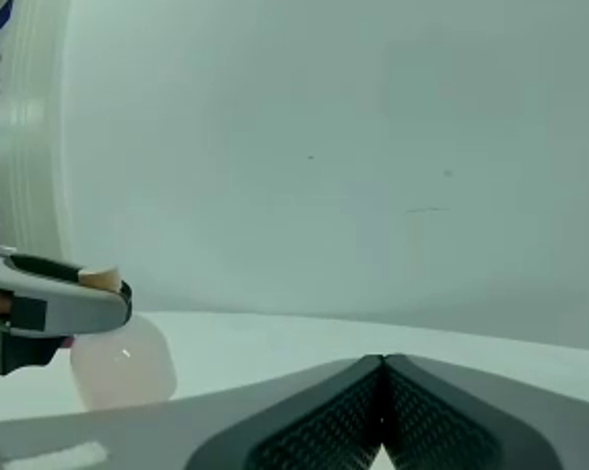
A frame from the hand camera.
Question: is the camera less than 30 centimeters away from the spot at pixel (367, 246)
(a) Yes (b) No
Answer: b

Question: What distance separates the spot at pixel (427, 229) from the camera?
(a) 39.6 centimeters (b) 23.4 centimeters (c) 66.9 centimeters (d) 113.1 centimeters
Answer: a

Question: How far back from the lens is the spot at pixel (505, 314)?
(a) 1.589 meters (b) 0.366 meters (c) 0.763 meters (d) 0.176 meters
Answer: b

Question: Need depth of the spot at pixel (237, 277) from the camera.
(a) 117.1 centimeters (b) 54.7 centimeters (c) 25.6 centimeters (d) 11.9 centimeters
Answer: b

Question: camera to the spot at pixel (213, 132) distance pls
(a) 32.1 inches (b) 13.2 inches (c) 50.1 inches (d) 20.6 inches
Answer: d

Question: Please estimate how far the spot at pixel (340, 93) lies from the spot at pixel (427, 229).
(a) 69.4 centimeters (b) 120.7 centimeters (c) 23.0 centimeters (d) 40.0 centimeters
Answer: c

